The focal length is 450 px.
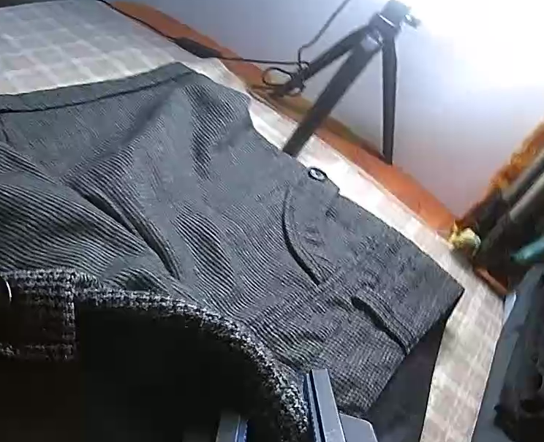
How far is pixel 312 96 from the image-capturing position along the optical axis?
54.9 centimetres

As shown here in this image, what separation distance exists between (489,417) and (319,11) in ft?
1.605

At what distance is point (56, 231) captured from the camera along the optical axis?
23.6cm

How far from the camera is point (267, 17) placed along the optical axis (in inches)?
22.88

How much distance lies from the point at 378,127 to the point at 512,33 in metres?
0.205

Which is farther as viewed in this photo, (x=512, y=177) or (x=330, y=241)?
(x=512, y=177)

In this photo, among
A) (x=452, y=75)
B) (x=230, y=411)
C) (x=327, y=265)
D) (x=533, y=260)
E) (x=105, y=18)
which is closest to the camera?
(x=230, y=411)

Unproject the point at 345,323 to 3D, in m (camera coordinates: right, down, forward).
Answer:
(0.049, 0.067, 0.294)

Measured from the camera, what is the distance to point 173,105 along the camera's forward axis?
376mm

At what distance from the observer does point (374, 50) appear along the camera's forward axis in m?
0.428

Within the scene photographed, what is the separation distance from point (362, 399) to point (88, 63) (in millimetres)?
427

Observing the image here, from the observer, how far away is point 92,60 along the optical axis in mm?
457

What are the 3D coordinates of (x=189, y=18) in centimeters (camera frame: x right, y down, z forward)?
(-12.7, -32.0, 66.0)

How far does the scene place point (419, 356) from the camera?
0.308 m

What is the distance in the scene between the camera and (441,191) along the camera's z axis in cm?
52.1

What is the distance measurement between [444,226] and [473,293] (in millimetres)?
103

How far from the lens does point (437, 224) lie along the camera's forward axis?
0.484m

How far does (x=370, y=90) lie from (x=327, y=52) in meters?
0.080

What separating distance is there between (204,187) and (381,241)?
0.147m

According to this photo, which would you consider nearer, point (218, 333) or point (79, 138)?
point (218, 333)

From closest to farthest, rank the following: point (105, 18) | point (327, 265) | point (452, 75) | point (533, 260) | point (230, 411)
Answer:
point (230, 411) → point (327, 265) → point (533, 260) → point (452, 75) → point (105, 18)

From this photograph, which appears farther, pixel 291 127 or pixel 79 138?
pixel 291 127

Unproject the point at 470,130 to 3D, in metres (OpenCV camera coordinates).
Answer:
(0.223, -0.106, 0.475)
